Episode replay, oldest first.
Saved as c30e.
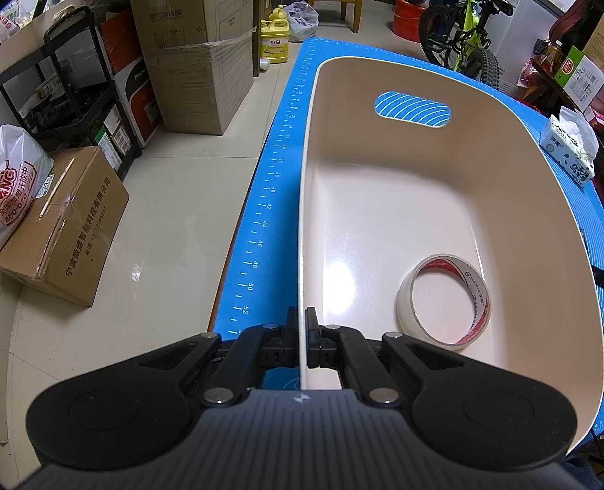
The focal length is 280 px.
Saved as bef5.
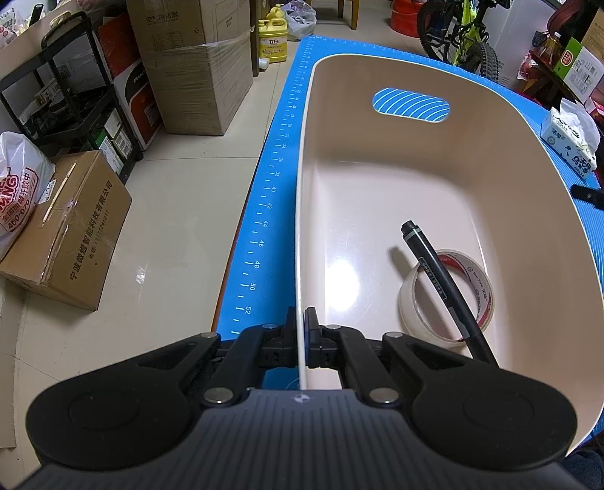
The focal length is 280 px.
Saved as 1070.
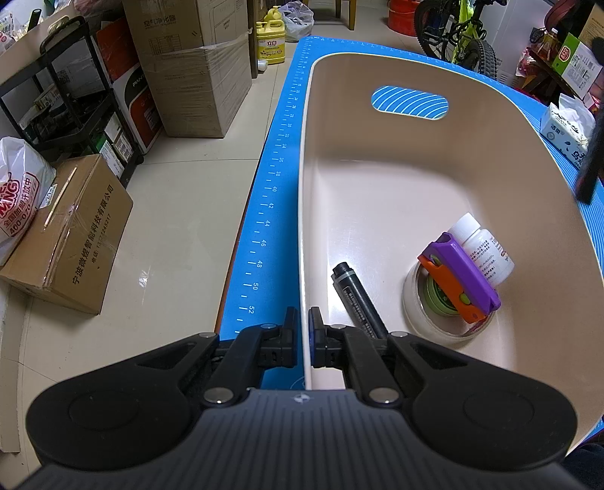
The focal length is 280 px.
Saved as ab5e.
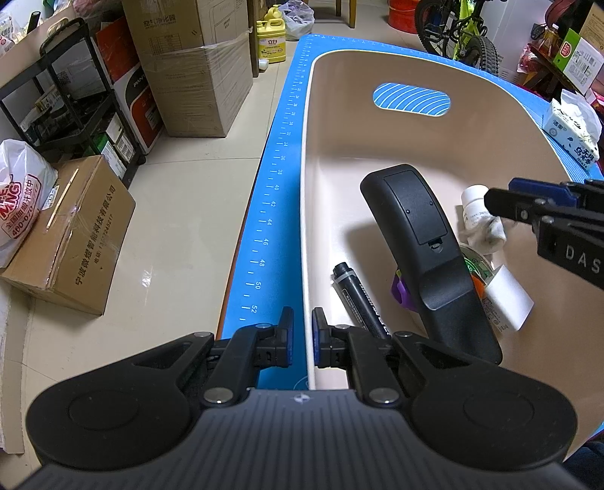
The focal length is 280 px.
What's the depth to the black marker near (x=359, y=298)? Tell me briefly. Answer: 20.5cm from the camera.
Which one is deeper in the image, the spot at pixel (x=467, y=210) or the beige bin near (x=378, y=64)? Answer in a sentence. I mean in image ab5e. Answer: My answer is the spot at pixel (x=467, y=210).
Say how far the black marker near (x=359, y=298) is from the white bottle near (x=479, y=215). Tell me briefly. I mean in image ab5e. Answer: Around 14.1cm, point to point.
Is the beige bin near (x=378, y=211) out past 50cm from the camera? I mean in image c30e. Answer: no
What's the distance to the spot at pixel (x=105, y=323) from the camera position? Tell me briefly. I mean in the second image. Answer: Estimated at 62.3cm.
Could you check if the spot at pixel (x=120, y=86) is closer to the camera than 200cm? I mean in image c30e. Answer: yes
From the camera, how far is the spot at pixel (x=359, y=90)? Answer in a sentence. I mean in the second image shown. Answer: It's roughly 22.0cm from the lens.
